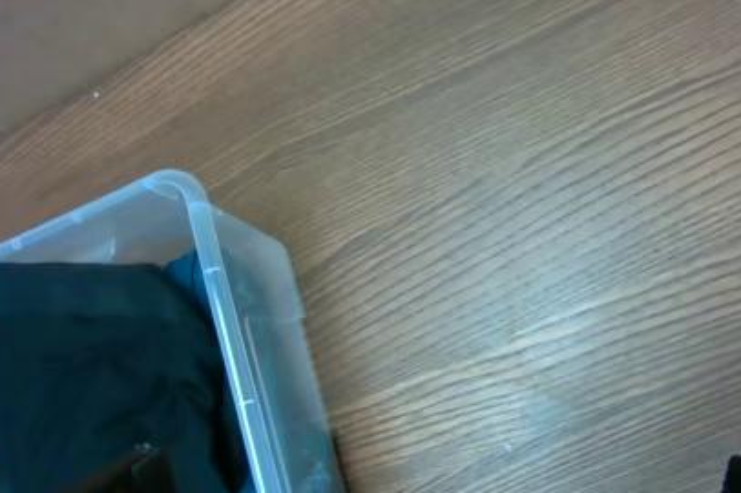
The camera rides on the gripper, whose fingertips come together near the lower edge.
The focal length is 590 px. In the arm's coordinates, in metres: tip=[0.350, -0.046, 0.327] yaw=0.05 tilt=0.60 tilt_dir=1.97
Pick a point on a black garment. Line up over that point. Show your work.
Black garment: at (97, 360)
Where the gripper would land: (556, 372)
Gap right in the picture ~ -0.288 m
Gap up in the picture ~ 0.006 m
Picture right, in the arm's axes = (cos(yaw), sin(yaw)) = (cos(0.05), sin(0.05)) = (0.999, 0.050)
Picture up, in the arm's axes = (-sin(yaw), cos(yaw)) = (-0.050, 0.999)
Move = gap right * picture right + gap up * picture up = -0.288 * (0.999, 0.050) + 0.006 * (-0.050, 0.999) = (-0.288, -0.008) m
Target = tip + move = (0.350, -0.046) + (-0.288, -0.008) = (0.062, -0.054) m
Distance to move = sqrt((-0.288)**2 + (-0.008)**2) = 0.288 m
Lined up before moving (within 0.02 m)? 0.288 >= 0.02, so no
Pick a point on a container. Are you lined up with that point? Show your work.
Container: at (154, 220)
Where the gripper would land: (556, 372)
Gap right in the picture ~ -0.258 m
Gap up in the picture ~ 0.100 m
Picture right, in the arm's axes = (cos(yaw), sin(yaw)) = (cos(0.05), sin(0.05)) = (0.999, 0.050)
Picture up, in the arm's axes = (-sin(yaw), cos(yaw)) = (-0.050, 0.999)
Move = gap right * picture right + gap up * picture up = -0.258 * (0.999, 0.050) + 0.100 * (-0.050, 0.999) = (-0.263, 0.087) m
Target = tip + move = (0.350, -0.046) + (-0.263, 0.087) = (0.087, 0.041) m
Distance to move = sqrt((-0.263)**2 + 0.087**2) = 0.277 m
Lined up (within 0.02 m)? 0.277 >= 0.02, so no
